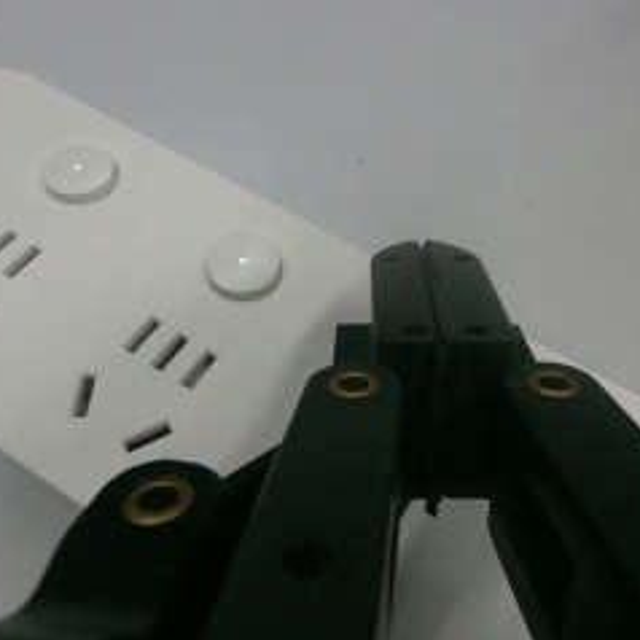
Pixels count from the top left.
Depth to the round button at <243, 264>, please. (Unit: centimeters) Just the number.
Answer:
11.3
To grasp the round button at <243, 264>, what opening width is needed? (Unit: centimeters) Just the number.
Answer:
1.4
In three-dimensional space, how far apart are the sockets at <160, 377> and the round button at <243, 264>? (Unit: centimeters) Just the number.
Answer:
2.6
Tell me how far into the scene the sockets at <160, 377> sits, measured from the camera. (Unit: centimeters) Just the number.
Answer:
10.2
